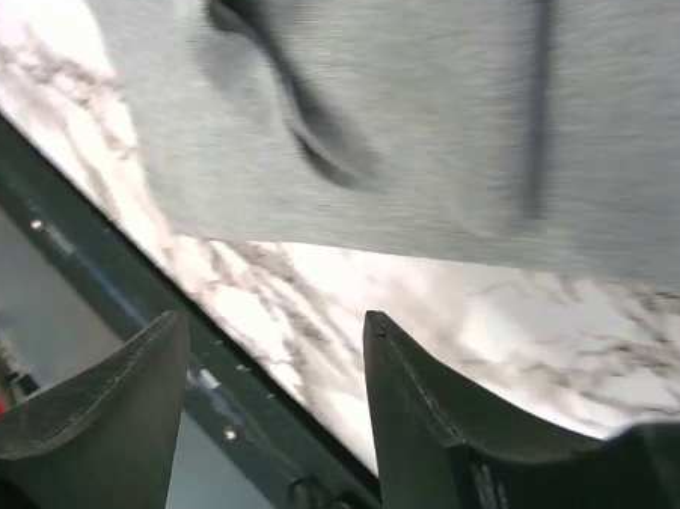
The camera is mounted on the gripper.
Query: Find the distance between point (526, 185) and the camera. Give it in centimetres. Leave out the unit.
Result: 17.9
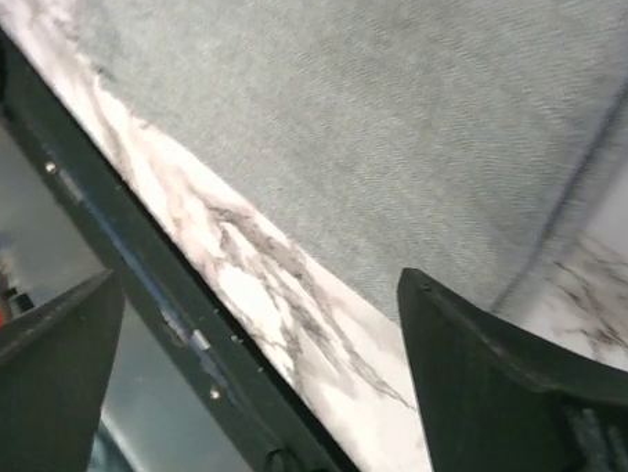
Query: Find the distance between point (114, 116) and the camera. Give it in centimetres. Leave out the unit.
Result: 33.3
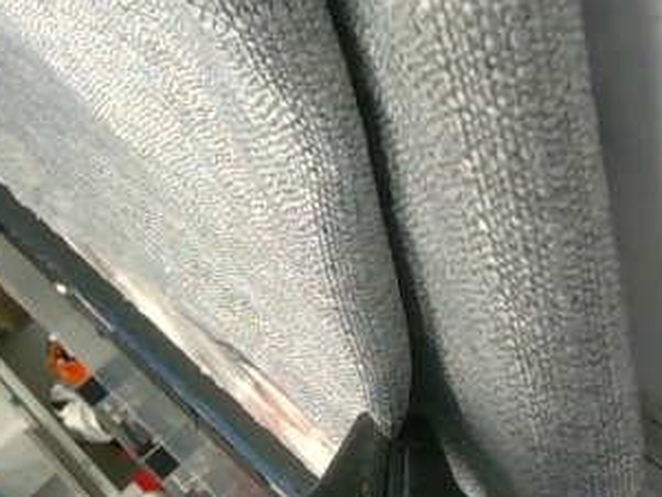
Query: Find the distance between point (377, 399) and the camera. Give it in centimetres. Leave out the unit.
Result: 12.1
